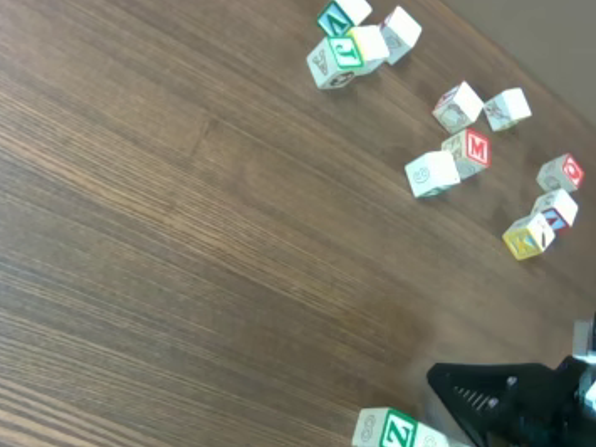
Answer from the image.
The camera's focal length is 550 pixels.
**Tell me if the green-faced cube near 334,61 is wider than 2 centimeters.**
yep

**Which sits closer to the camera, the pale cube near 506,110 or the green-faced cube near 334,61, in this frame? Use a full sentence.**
Of the pale cube near 506,110 and the green-faced cube near 334,61, the shallower in depth is the green-faced cube.

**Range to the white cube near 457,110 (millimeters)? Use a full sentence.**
The z-distance from the camera to the white cube near 457,110 is 495 millimeters.

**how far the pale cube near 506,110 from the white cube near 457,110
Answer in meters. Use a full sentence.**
The distance separating the pale cube near 506,110 and the white cube near 457,110 is roughly 0.071 meters.

